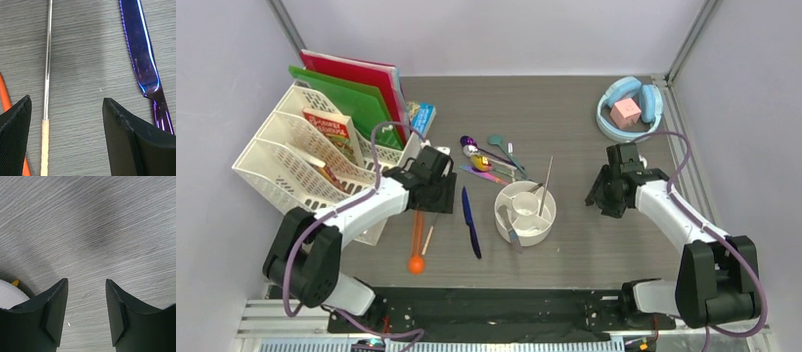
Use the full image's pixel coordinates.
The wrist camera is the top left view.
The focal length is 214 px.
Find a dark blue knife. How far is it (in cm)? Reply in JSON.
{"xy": [138, 46], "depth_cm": 17.4}
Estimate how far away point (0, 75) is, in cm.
17.7
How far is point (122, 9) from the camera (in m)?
0.162
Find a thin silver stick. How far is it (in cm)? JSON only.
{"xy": [46, 85], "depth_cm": 18.4}
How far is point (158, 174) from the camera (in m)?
0.060
